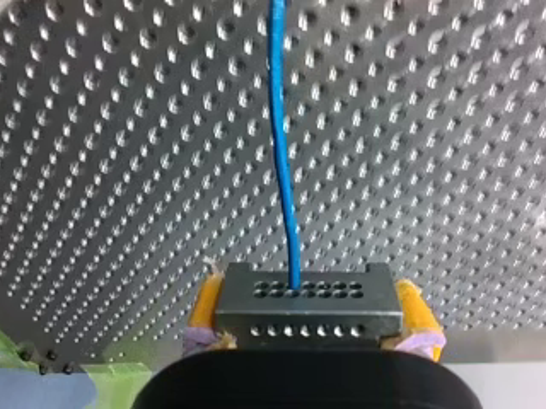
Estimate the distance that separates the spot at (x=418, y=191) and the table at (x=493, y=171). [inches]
around 1.8 in
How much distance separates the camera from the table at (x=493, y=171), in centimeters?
around 30.1 cm
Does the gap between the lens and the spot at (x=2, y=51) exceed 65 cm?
no
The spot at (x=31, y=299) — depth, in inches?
around 18.0 in
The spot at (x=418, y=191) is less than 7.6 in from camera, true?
no
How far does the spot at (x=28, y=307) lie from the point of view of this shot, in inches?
around 18.3 in
